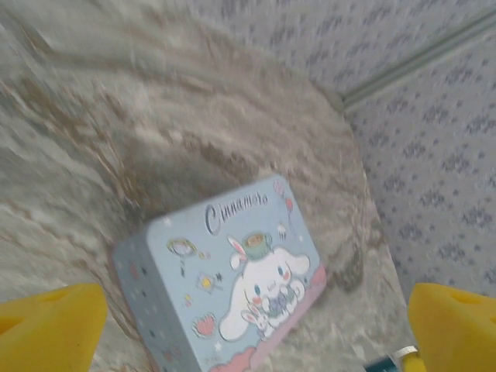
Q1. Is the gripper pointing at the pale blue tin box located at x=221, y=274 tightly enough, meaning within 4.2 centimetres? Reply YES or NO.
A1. NO

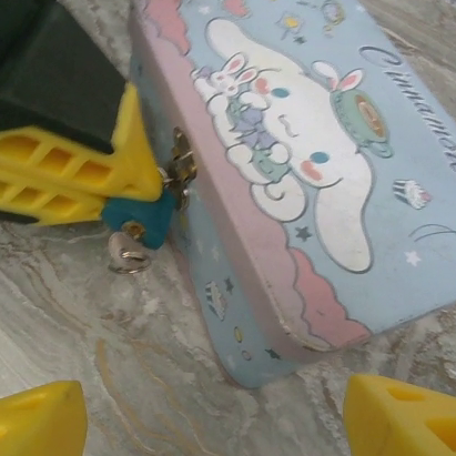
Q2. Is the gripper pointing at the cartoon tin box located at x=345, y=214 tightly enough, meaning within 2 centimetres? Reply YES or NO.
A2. NO

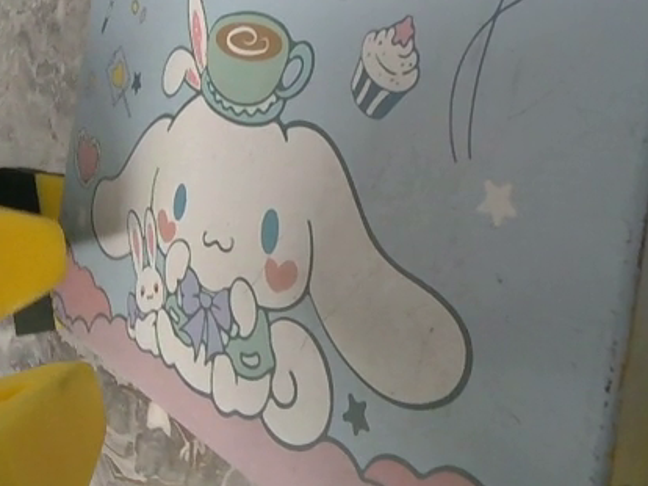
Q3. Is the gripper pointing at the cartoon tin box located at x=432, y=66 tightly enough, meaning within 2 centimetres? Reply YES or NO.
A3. NO

